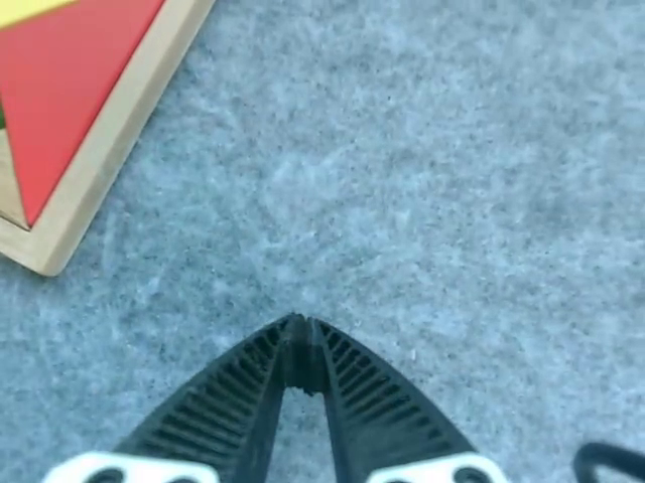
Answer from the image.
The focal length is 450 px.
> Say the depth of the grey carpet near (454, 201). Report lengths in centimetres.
The grey carpet near (454, 201) sits about 13.9 cm away.
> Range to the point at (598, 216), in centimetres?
Estimated at 13.6 cm.
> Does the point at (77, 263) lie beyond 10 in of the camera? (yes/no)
no
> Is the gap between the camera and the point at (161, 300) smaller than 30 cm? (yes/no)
yes
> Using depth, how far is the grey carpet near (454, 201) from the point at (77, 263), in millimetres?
The distance is about 121 mm.
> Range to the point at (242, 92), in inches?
5.9 in or so.
